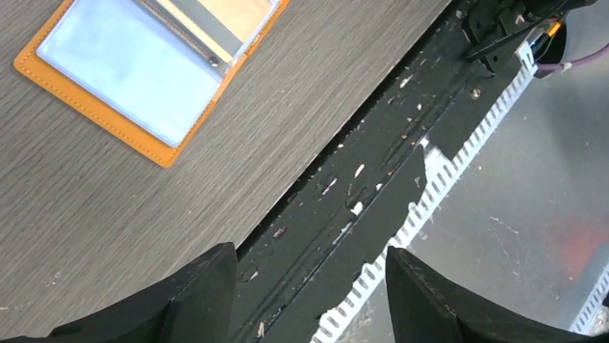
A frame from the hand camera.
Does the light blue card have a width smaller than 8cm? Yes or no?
yes

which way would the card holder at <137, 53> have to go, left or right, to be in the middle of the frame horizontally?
right

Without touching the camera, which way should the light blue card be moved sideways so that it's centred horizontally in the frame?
right

